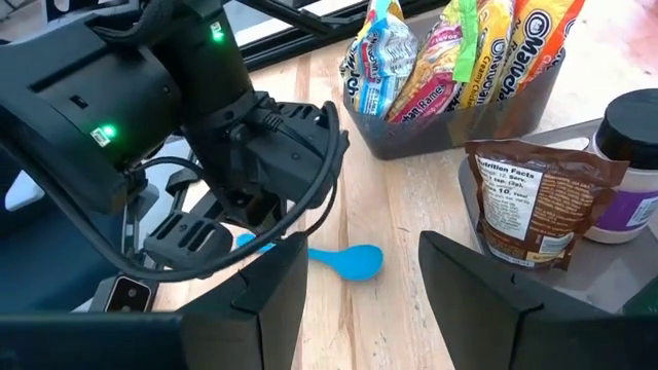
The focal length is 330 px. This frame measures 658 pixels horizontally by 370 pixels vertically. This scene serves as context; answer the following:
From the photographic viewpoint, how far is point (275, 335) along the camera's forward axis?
6.7 cm

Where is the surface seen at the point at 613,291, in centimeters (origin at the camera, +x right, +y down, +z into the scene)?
(20.2, 7.5, 23.6)

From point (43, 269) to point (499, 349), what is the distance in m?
1.13

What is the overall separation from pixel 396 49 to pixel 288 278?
0.30 metres

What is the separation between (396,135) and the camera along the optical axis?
1.148ft

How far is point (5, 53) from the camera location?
12.4cm

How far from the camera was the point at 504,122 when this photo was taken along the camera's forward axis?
0.33 meters

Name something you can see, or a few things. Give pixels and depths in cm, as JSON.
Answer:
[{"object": "spoon", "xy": [344, 260], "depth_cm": 32.2}]

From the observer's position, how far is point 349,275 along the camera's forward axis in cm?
31.2

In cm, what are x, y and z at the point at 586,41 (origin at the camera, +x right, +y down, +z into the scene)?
(29.7, -16.9, 38.2)

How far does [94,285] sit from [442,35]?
956mm

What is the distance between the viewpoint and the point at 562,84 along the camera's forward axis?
1.173 feet

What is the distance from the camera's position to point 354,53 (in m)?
0.32

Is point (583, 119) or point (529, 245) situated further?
point (583, 119)

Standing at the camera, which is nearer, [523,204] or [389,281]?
[523,204]

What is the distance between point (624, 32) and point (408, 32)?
25.8 centimetres

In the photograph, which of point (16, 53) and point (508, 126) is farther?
point (508, 126)

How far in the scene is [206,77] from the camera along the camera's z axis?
178 millimetres
